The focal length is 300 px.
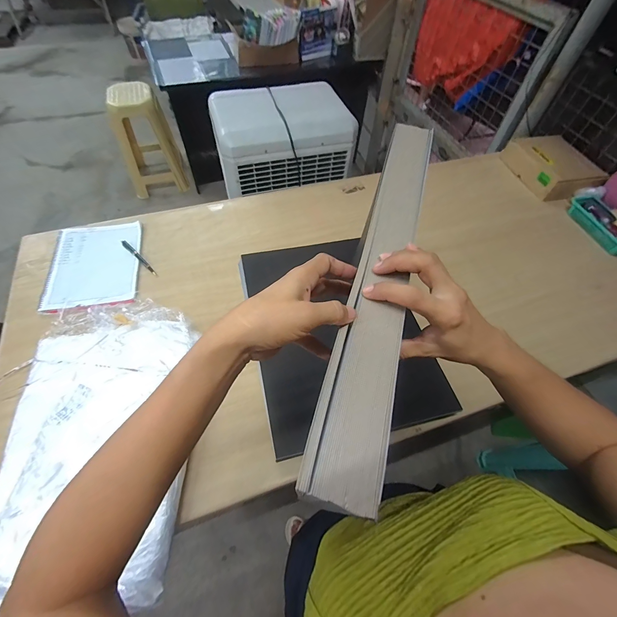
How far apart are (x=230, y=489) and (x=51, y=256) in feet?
2.72

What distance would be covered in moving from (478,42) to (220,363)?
1978 mm

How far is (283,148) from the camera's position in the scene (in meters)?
1.06

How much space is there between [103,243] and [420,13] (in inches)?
86.20

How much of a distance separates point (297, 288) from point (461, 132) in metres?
1.93

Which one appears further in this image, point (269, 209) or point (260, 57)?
point (260, 57)

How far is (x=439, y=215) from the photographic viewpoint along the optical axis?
105.9 centimetres

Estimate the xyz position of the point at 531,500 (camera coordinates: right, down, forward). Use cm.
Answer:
(17.2, 14.8, 23.2)

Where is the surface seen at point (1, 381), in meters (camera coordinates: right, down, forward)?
(-0.686, 0.163, 0.664)

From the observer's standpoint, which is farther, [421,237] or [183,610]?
[183,610]

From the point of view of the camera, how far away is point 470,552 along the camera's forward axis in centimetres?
21.1

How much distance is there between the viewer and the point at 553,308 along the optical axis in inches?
34.39

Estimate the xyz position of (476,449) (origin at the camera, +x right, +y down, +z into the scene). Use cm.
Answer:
(83.1, 69.8, 148.8)

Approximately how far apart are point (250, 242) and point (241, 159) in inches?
14.55

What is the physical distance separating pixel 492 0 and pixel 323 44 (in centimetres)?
125.3

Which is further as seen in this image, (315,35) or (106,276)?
(315,35)

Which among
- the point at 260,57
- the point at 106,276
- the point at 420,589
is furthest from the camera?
the point at 260,57

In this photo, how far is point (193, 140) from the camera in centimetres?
233.2

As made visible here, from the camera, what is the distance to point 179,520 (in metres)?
0.53

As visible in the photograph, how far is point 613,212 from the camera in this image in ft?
3.29

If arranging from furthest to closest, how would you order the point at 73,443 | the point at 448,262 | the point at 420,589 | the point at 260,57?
the point at 260,57, the point at 448,262, the point at 73,443, the point at 420,589

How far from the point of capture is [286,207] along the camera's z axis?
3.398 ft

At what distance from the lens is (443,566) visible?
0.671ft
